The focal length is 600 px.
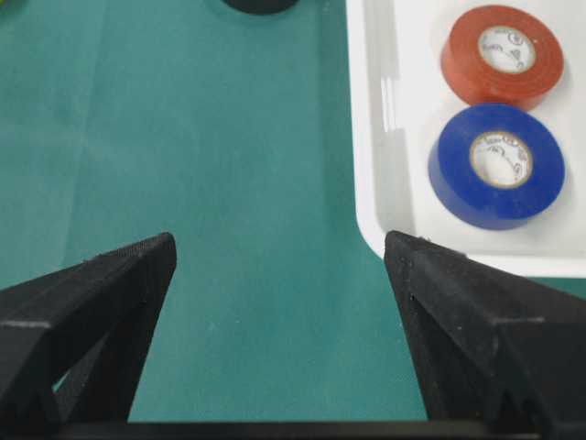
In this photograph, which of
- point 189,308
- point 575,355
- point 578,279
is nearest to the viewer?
point 575,355

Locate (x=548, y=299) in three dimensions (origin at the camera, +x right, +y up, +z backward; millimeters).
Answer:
(43, -12, -99)

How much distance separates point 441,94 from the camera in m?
0.38

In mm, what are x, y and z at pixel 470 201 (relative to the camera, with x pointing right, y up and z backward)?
(99, 16, -327)

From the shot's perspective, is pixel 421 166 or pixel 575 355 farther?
pixel 421 166

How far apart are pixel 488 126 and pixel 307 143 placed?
10.6 cm

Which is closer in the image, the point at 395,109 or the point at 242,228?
the point at 242,228

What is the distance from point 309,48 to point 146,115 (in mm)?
113

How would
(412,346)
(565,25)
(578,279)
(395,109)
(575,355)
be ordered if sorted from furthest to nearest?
(565,25), (395,109), (578,279), (412,346), (575,355)

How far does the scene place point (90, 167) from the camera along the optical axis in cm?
33.7

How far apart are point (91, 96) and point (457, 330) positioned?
1.000ft

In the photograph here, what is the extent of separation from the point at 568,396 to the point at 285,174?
0.28m

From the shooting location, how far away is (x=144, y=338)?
0.14 meters

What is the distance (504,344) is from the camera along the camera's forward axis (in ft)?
0.29

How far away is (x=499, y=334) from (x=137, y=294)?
77 millimetres

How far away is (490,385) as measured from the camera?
9.5 centimetres

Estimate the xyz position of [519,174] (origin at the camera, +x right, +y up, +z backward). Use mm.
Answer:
(132, 32, -341)

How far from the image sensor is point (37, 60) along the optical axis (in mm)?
361

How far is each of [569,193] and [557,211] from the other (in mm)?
15

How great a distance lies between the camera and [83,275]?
116mm

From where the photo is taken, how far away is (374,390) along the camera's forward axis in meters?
0.30

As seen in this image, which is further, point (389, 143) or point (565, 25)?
point (565, 25)

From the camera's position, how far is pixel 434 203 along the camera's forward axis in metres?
0.35
